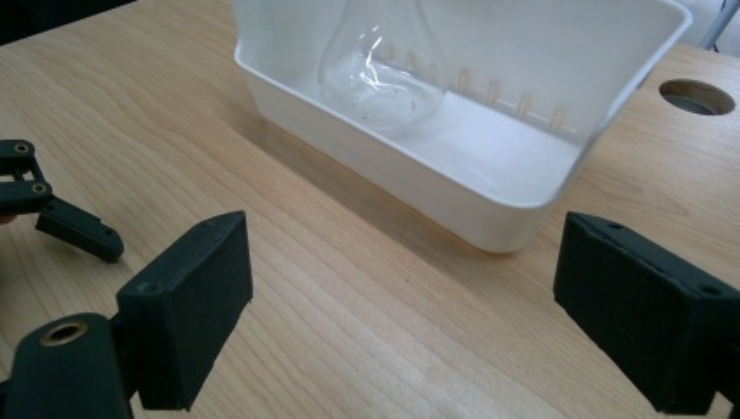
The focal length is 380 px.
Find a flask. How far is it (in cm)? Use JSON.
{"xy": [384, 67], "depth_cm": 32.1}
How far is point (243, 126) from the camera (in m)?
0.284
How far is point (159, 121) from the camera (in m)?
0.293
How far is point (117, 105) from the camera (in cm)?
30.9
